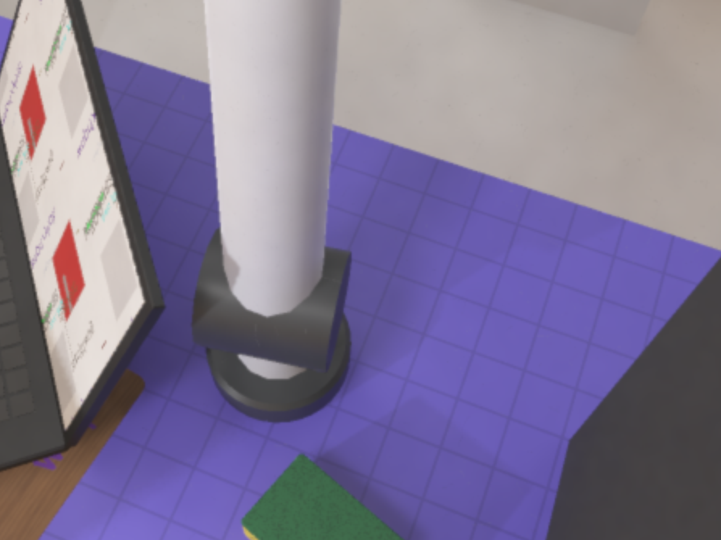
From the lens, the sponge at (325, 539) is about 619 millimeters away.
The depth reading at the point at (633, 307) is 746 millimeters.
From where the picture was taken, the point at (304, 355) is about 594 millimeters away.
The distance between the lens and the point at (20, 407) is 675 millimeters.
